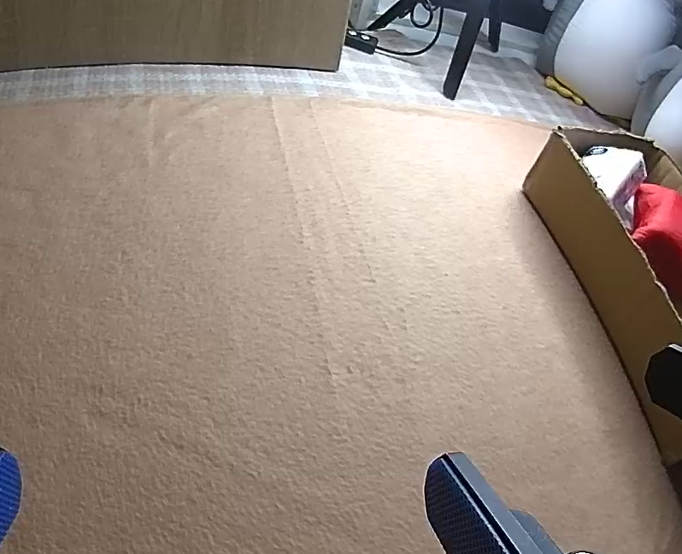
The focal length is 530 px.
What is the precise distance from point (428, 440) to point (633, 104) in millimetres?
531

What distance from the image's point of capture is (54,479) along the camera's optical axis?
0.20 metres

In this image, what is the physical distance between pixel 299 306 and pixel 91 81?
26.7cm

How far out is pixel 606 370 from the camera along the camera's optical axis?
333 mm

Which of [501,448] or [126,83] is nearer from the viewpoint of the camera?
[501,448]

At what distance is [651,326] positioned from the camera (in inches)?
12.30

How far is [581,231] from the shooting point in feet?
1.20

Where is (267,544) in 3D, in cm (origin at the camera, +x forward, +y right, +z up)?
(21.2, -2.8, -11.8)

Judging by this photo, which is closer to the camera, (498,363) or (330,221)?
(498,363)

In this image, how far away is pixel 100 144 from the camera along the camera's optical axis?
33.2 cm

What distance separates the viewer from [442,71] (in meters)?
0.53

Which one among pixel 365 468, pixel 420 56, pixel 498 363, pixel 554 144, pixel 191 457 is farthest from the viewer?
pixel 420 56

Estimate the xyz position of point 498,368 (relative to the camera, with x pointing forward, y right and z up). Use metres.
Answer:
(0.308, 0.097, -0.053)

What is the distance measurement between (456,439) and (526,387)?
0.06m

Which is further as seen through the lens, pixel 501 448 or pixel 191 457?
pixel 501 448

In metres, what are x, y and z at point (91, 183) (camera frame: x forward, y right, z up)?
(0.308, -0.158, 0.062)

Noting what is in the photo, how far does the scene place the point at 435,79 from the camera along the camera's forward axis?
51.3 centimetres

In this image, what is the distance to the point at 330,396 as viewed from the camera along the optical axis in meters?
0.27

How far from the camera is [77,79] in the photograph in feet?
1.24

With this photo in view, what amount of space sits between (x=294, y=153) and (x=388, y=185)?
0.235ft

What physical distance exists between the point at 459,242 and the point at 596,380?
13.6cm

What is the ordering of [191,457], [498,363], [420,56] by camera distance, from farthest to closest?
[420,56]
[498,363]
[191,457]

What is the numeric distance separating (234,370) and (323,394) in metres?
0.05
